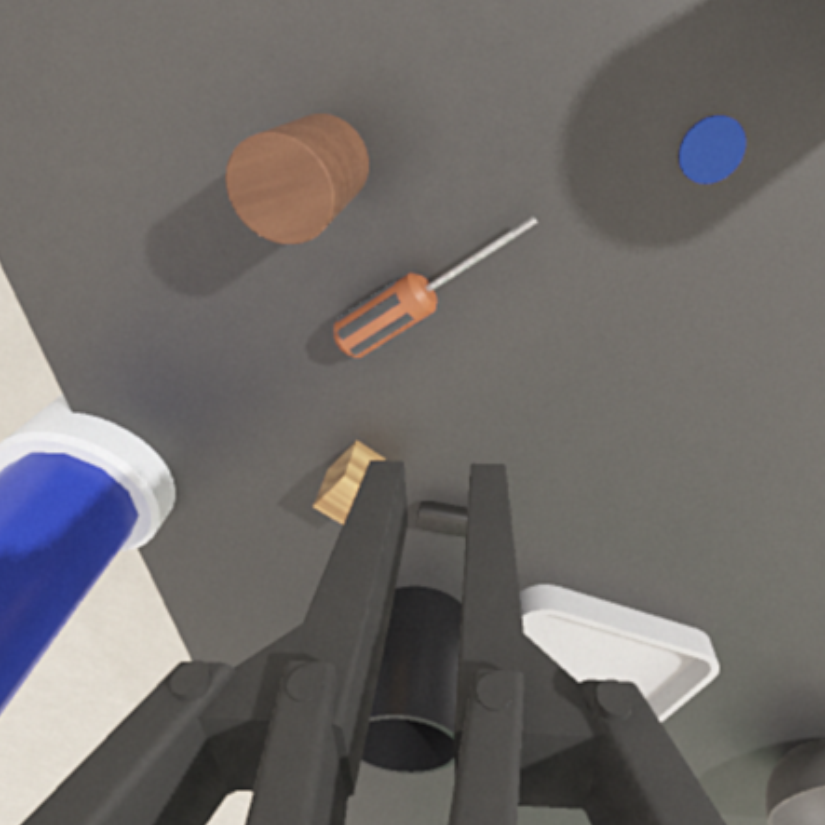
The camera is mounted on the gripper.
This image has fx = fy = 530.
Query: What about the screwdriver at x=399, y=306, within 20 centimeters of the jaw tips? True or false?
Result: true
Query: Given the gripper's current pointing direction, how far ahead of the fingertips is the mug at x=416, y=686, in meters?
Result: approximately 0.085 meters
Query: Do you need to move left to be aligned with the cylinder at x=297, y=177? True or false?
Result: true
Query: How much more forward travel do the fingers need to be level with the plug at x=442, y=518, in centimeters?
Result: approximately 13.3 centimeters
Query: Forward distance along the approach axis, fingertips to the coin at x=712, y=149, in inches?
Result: approximately 5.3 inches
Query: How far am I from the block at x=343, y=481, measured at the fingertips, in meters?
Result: approximately 0.160 meters
